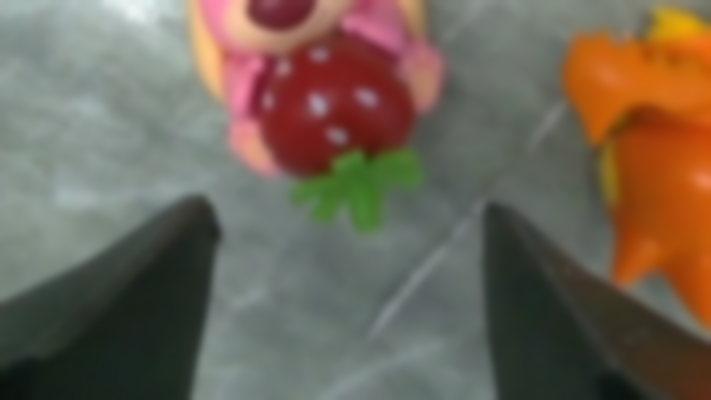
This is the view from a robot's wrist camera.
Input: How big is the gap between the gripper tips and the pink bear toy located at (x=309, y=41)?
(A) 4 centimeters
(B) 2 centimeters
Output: A
